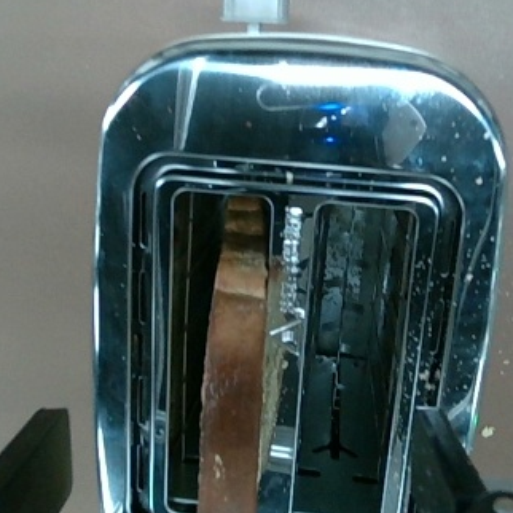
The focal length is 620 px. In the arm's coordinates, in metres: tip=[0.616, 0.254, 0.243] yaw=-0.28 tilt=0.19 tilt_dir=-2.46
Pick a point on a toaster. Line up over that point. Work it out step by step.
Toaster: pixel (301, 185)
Where the gripper would land: (254, 378)
Error right in the picture ≈ 0.012 m
Error up in the picture ≈ 0.049 m
Picture right, in the arm's axes = (cos(yaw), sin(yaw)) = (cos(-0.28), sin(-0.28)) = (0.961, -0.276)
Picture up, in the arm's axes = (-sin(yaw), cos(yaw)) = (0.276, 0.961)
Move = error right × picture right + error up × picture up = 0.012 × (0.961, -0.276) + 0.049 × (0.276, 0.961) = (0.025, 0.044) m
Target = tip + move = (0.616, 0.254) + (0.025, 0.044) = (0.641, 0.298) m
Distance to move = √(0.025² + 0.044²) = 0.051 m
Lined up before moving (within 0.02 m)? 0.051 ≥ 0.02, so no
